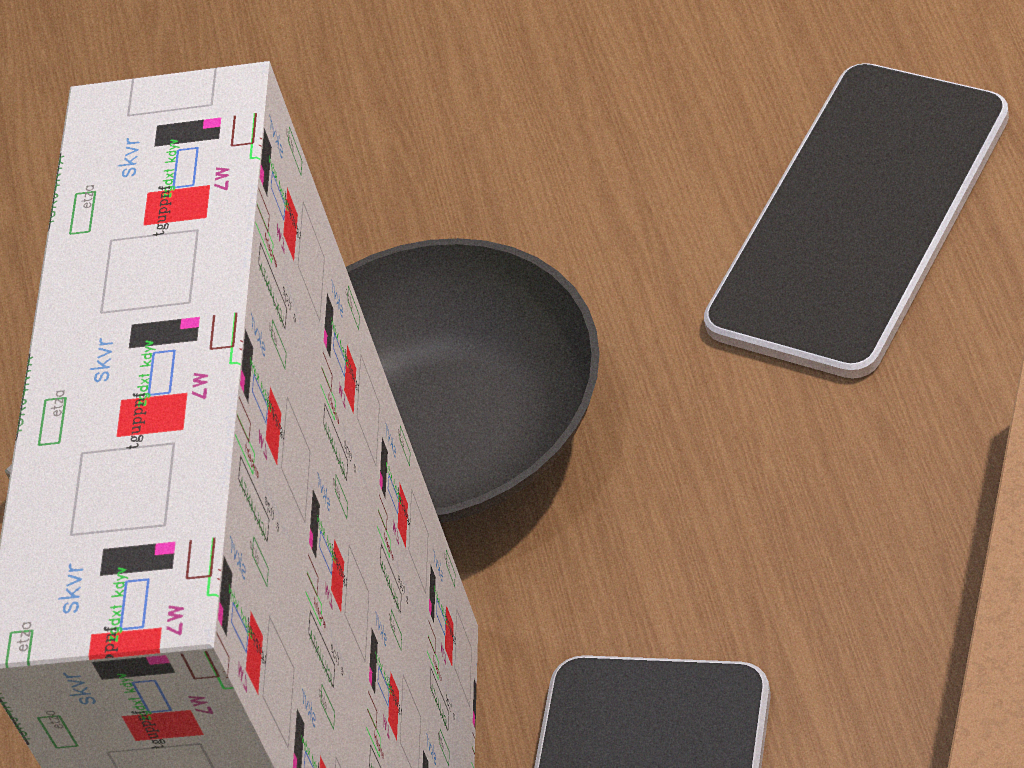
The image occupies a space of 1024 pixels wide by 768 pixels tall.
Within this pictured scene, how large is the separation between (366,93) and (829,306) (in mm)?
241

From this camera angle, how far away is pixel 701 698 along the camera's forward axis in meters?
0.968

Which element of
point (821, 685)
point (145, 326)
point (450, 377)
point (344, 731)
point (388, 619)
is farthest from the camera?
point (450, 377)

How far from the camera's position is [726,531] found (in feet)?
3.342

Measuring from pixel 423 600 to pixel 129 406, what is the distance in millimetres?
222

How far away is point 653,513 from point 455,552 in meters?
0.074

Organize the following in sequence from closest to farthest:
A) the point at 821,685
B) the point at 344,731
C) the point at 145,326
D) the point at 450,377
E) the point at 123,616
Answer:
1. the point at 123,616
2. the point at 145,326
3. the point at 344,731
4. the point at 821,685
5. the point at 450,377

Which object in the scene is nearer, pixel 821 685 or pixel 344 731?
pixel 344 731

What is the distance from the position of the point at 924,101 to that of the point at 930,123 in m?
0.012

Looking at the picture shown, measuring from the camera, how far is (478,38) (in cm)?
120.0

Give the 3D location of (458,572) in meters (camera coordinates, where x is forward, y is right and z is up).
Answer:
(1.030, -0.020, -0.069)

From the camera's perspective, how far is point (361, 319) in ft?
2.864

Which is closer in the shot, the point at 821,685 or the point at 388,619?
the point at 388,619

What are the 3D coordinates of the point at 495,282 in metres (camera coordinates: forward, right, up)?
(1.083, -0.006, 0.039)

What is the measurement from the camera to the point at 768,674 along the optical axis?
3.209 ft

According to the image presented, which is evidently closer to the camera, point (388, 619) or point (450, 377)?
point (388, 619)

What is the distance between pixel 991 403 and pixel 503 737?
0.714ft

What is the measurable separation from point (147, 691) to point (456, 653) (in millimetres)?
291

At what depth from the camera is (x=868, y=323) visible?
3.458ft

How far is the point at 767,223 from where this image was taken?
43.06 inches

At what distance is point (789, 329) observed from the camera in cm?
105.9

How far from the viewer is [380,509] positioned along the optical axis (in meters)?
0.870

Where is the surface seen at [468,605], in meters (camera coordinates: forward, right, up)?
(0.999, -0.015, -0.078)
